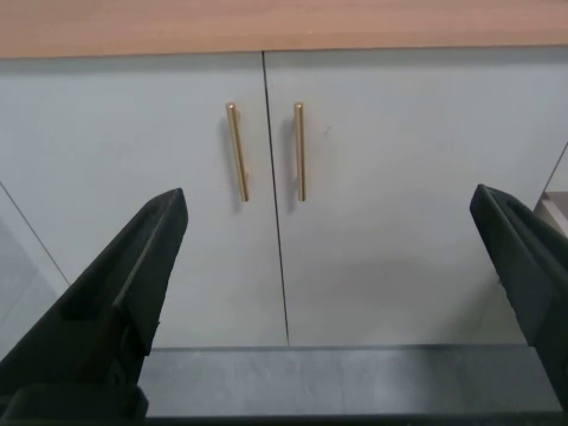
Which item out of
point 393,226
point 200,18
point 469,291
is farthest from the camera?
point 469,291

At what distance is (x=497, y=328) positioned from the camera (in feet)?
2.50

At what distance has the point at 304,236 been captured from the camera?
58.7 cm

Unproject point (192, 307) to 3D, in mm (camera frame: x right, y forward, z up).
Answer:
(-170, 719, -174)

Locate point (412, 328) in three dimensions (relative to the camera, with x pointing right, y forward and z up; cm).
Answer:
(26.1, 76.4, -23.4)

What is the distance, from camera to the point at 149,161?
0.50m

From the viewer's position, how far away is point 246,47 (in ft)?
1.31

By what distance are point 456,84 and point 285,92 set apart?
0.630 feet

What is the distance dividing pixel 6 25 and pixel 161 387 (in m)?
0.75

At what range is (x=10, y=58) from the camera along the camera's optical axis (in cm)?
42.7

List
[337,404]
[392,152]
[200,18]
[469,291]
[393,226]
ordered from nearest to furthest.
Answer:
[200,18]
[392,152]
[393,226]
[469,291]
[337,404]

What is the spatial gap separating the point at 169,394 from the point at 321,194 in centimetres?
62.7

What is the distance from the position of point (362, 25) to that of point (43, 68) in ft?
1.14

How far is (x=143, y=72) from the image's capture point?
16.82 inches

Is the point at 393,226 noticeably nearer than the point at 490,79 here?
No

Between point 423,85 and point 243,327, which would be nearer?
point 423,85

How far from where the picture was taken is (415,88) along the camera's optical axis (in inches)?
16.80

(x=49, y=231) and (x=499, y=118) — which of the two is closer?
(x=499, y=118)

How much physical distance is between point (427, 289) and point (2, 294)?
67.4 centimetres

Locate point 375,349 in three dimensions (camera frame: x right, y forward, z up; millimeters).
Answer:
(218, 898, -325)

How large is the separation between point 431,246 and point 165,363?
67.2 centimetres

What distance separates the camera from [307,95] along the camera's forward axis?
43.7 cm

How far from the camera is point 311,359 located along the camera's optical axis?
89.5 cm
